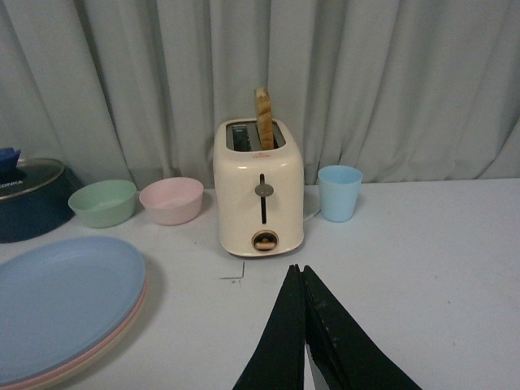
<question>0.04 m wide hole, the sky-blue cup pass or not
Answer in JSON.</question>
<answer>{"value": false}</answer>
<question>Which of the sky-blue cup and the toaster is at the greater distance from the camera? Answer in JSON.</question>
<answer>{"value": "sky-blue cup"}</answer>
